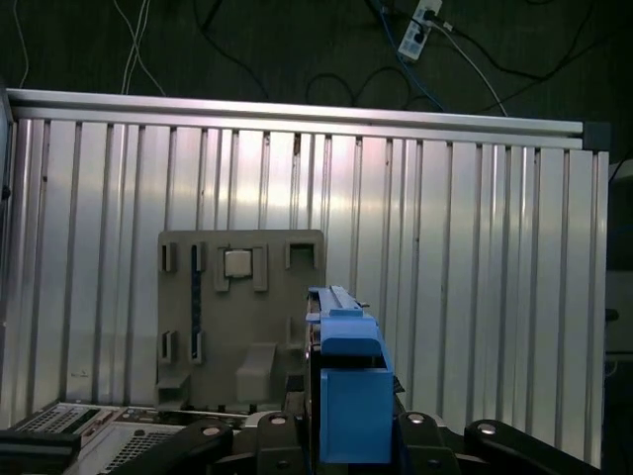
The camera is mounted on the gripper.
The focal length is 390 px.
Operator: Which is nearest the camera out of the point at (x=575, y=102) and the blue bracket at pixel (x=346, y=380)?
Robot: the blue bracket at pixel (x=346, y=380)
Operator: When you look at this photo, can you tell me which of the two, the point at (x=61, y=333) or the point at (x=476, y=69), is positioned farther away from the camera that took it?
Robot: the point at (x=476, y=69)
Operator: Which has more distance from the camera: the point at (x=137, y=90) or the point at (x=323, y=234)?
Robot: the point at (x=137, y=90)
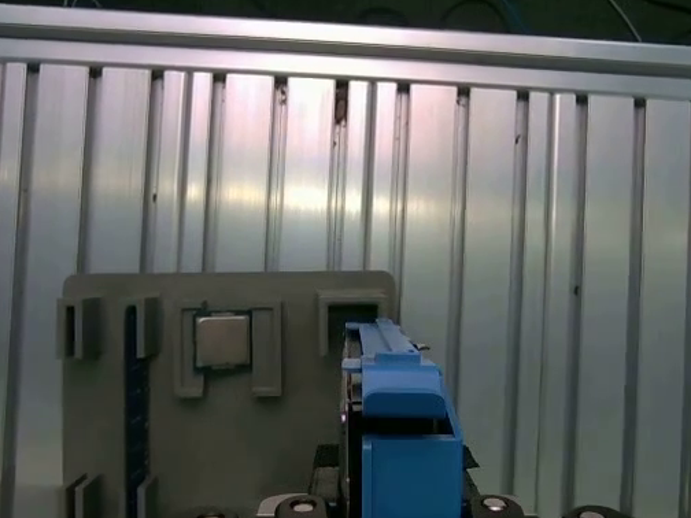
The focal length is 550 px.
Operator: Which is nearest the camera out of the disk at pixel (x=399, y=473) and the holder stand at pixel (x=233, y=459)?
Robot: the disk
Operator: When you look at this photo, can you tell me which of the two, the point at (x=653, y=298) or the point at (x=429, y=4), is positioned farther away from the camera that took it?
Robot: the point at (x=429, y=4)
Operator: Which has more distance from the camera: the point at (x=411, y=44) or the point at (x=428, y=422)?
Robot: the point at (x=411, y=44)
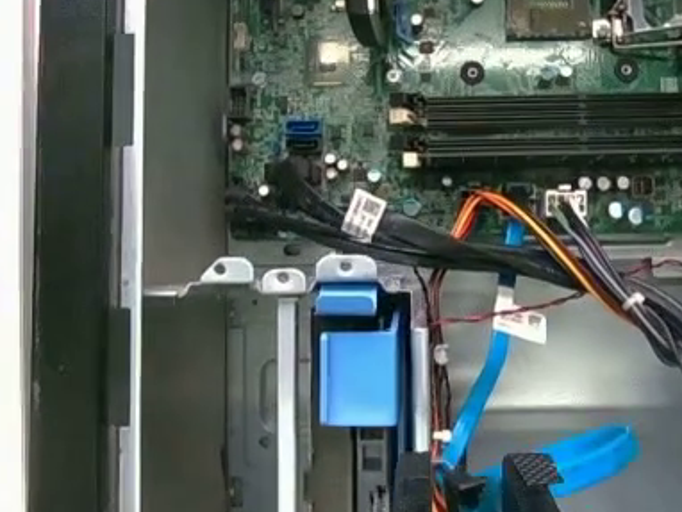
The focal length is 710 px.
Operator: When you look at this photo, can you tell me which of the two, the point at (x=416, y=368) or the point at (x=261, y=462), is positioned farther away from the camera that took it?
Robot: the point at (x=261, y=462)
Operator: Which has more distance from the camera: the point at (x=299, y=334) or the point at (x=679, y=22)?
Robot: the point at (x=679, y=22)
